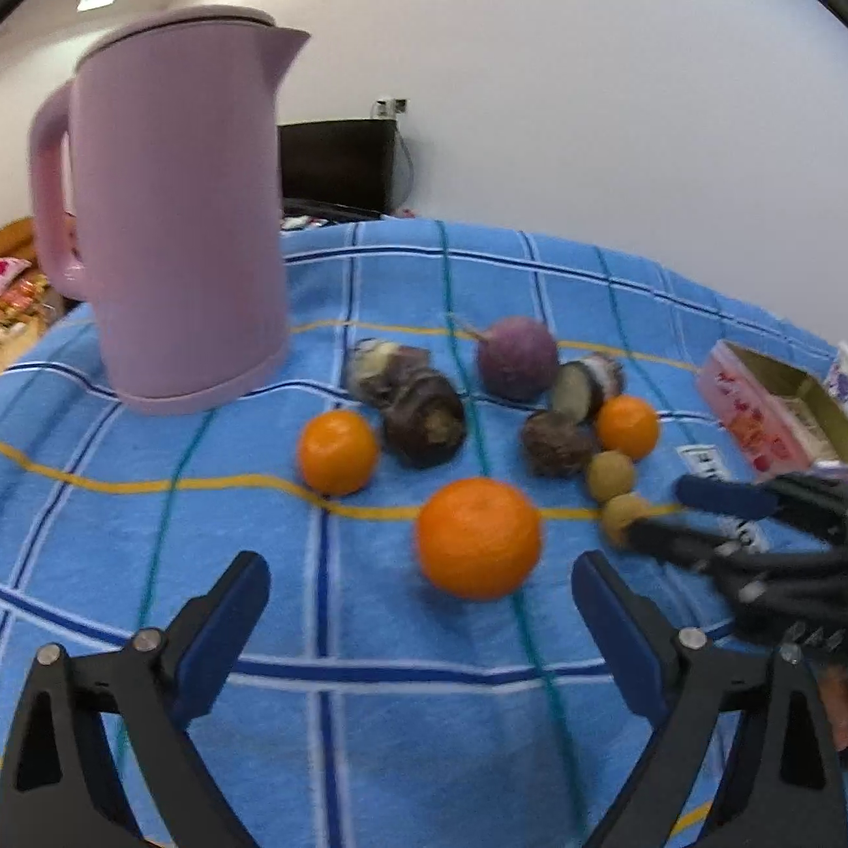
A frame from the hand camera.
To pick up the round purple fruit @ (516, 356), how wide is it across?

Approximately 4.8cm

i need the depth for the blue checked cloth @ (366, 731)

Approximately 10.0cm

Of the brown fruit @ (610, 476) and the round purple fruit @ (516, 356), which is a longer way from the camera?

The round purple fruit

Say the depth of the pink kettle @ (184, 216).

Approximately 14.4cm

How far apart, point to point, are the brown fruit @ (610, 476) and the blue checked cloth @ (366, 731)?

Approximately 15.3cm

